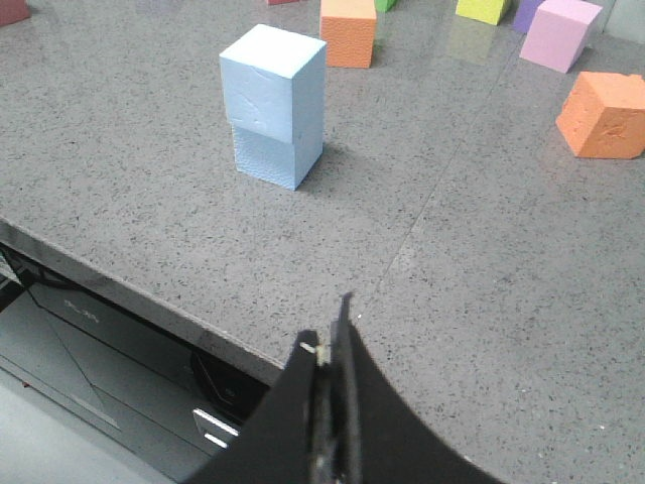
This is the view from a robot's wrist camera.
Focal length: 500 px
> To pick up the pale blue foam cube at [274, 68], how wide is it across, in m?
0.081 m
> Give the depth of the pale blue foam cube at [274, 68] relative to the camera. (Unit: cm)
35.5 cm
